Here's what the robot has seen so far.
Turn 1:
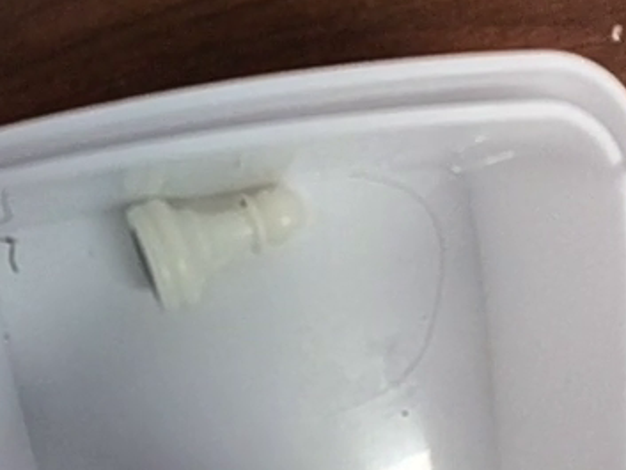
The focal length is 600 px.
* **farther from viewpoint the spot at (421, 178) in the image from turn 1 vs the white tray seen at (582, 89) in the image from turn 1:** the spot at (421, 178) in the image from turn 1
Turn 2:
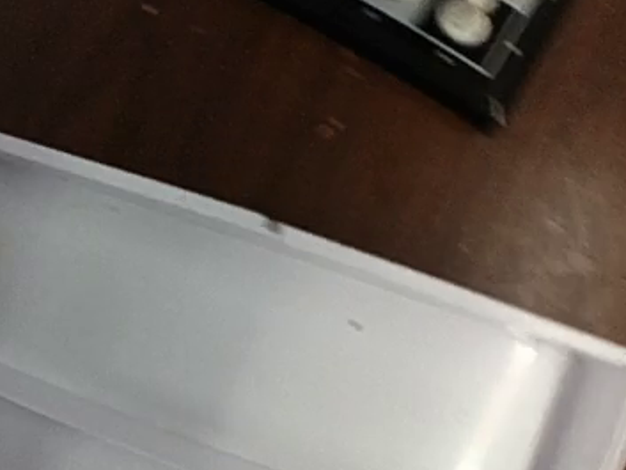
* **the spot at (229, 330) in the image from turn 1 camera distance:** 3 inches
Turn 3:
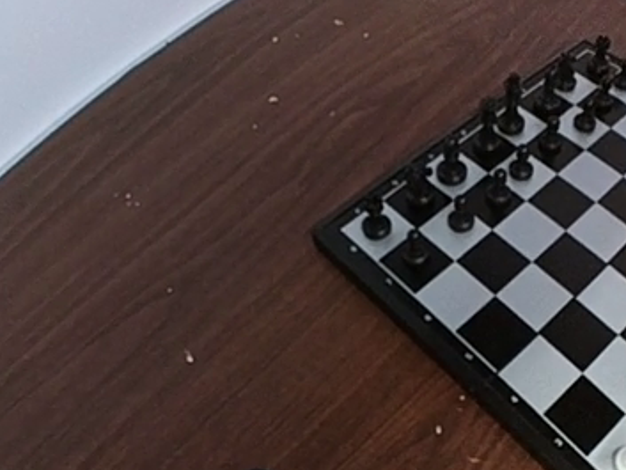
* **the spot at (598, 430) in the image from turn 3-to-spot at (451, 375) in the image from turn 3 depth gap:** 2 inches
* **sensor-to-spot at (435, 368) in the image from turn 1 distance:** 4 inches
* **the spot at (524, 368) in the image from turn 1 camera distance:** 3 inches
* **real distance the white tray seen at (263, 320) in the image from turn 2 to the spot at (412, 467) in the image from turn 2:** 3 inches
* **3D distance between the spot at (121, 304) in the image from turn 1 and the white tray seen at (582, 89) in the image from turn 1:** 3 inches
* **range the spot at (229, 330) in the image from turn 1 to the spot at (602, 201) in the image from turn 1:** 2 inches
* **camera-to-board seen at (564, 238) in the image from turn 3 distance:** 13 inches
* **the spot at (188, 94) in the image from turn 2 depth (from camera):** 9 inches
